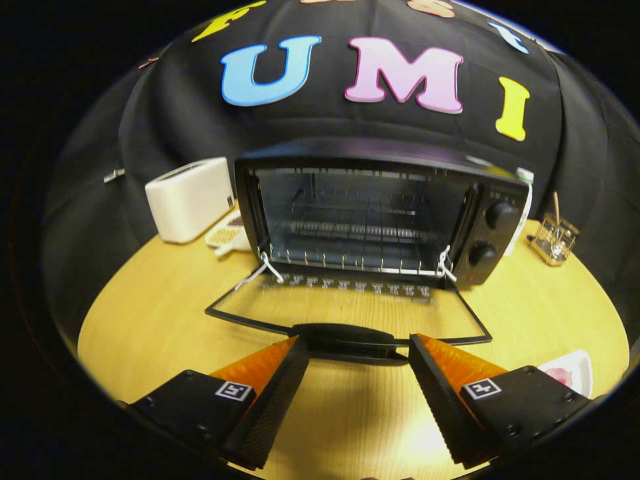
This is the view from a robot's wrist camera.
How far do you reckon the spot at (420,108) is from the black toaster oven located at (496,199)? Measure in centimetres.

It comes to 49.3 centimetres.

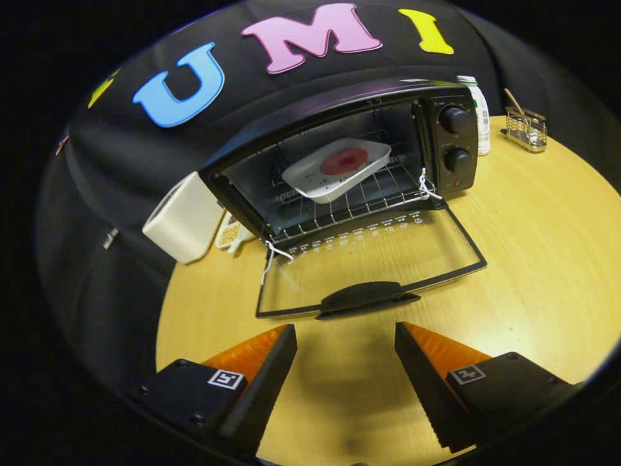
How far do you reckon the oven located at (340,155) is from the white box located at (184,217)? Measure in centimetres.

It comes to 36.1 centimetres.

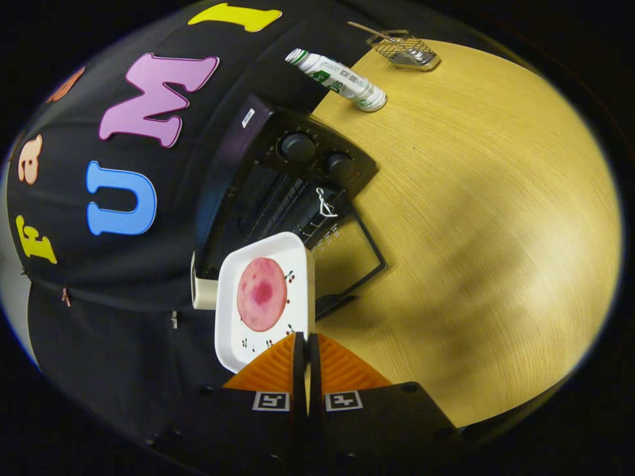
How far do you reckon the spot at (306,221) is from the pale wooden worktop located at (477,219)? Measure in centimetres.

It comes to 25.4 centimetres.

